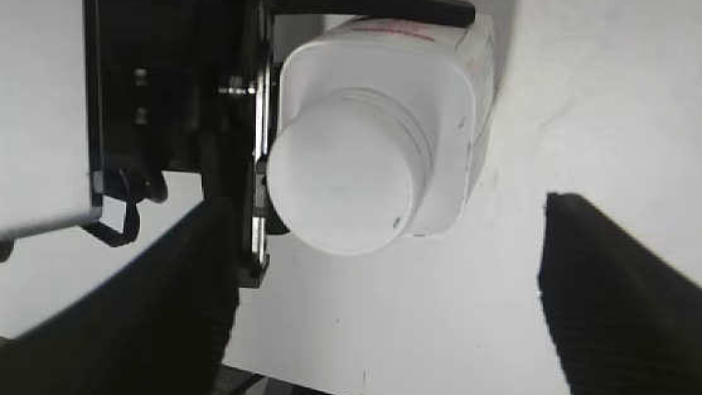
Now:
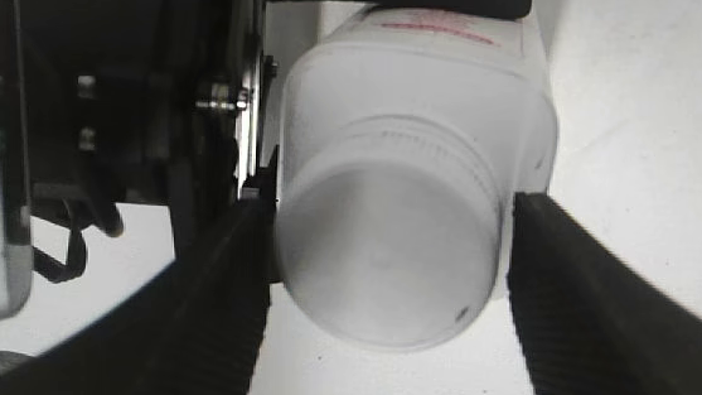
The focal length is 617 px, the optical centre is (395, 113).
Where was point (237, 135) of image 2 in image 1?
[254, 123]
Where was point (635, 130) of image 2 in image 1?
[581, 111]
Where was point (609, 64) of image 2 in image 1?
[555, 57]
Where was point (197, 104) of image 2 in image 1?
[219, 90]
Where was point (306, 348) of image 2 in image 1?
[325, 312]
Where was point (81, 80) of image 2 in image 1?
[137, 72]
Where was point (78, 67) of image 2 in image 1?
[135, 65]
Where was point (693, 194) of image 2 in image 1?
[634, 164]
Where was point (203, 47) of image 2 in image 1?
[224, 49]
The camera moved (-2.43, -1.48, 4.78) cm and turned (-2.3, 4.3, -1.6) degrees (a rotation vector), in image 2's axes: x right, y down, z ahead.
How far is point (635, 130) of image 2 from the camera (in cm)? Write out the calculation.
Same point in image 1: (581, 111)
Lens distortion: small
Corrected for the turn = (581, 111) rotated by (2.3, -4.3, 1.6) degrees = (532, 91)
Parallax in x = 532 - 635 = -103 px
Pixels from centre = 532 - 395 = 137 px
Depth = (focal length * move right - pixels from centre * move ahead) / parallax = (617 * (-2.43) - 137 * 4.78) / (-103) = (-1499.31 - 654.86) / (-103) = -2154.17 / (-103) = 20.9 cm
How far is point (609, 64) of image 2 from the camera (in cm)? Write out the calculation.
Same point in image 1: (555, 57)
Lens distortion: small
Corrected for the turn = (555, 57) rotated by (2.3, -4.3, 1.6) degrees = (509, 37)
Parallax in x = 509 - 609 = -100 px
Pixels from centre = 509 - 395 = 114 px
Depth = (focal length * move right - pixels from centre * move ahead) / parallax = (617 * (-2.43) - 114 * 4.78) / (-100) = (-1499.31 - 544.92) / (-100) = -2044.23 / (-100) = 20.4 cm
